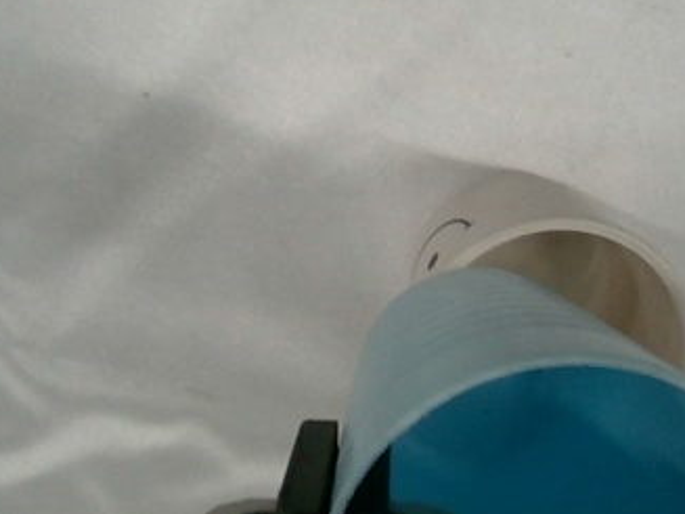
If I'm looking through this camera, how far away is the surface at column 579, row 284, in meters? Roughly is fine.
0.34 meters
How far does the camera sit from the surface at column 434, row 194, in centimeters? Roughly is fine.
33 centimeters
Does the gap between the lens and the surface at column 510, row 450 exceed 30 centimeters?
no
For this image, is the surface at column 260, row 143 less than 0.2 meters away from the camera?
no
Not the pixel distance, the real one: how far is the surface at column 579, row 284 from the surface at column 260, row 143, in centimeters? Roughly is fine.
15 centimeters
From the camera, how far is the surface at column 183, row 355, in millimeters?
360 millimeters
